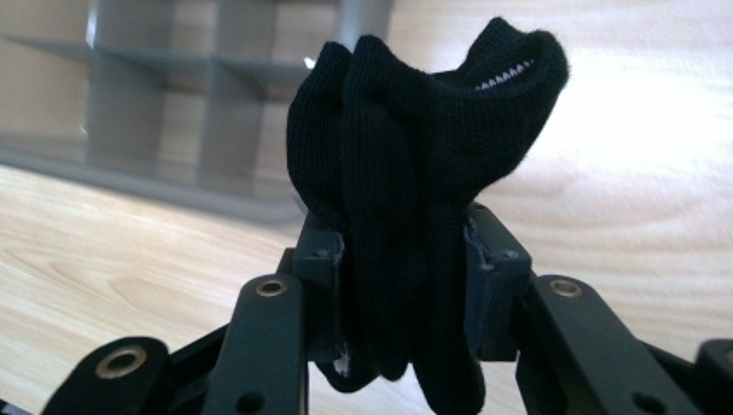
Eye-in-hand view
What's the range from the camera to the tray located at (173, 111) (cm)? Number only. 24.4
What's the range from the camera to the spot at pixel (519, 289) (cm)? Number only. 7.2
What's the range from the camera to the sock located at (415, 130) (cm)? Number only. 7.7
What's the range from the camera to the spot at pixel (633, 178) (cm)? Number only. 17.5
